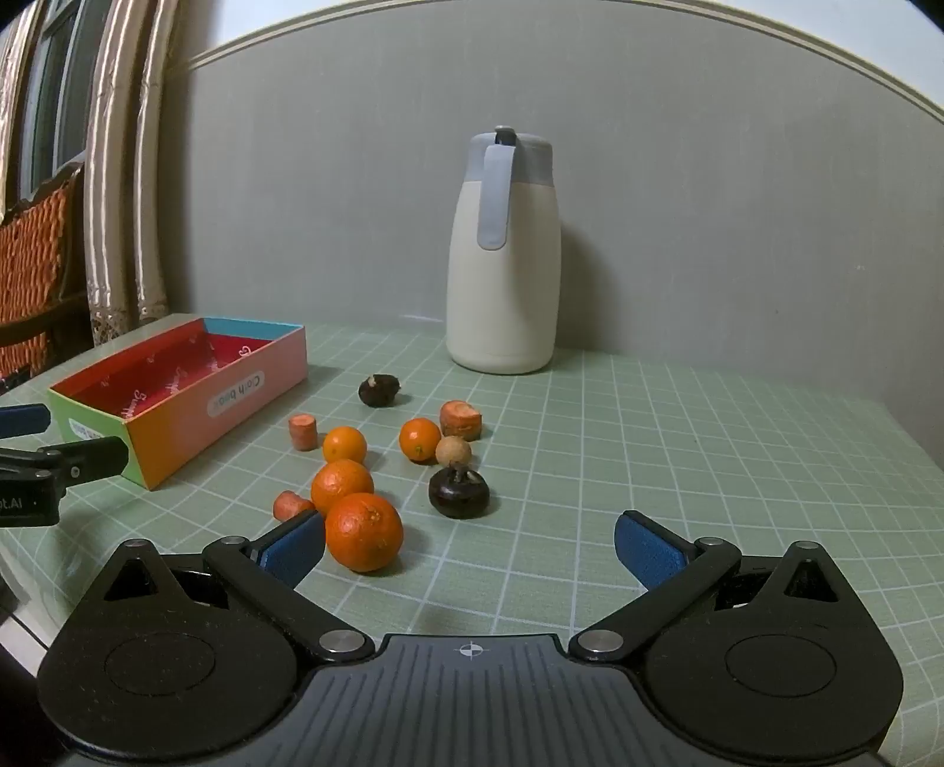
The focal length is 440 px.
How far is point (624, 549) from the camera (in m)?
0.116
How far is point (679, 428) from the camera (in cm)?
38.9
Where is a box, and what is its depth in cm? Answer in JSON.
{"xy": [253, 360], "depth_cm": 36.4}
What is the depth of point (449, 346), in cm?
51.6
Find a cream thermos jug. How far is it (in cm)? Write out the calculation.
Location: (502, 291)
Edges: (450, 246), (560, 254)
Apparent size = √((560 - 450)² + (254 - 246)²) = 110 px
True size ≈ 12.0 cm
Depth = focal length × true size / apparent size = 440 × 12.0 / 110 = 48.0 cm
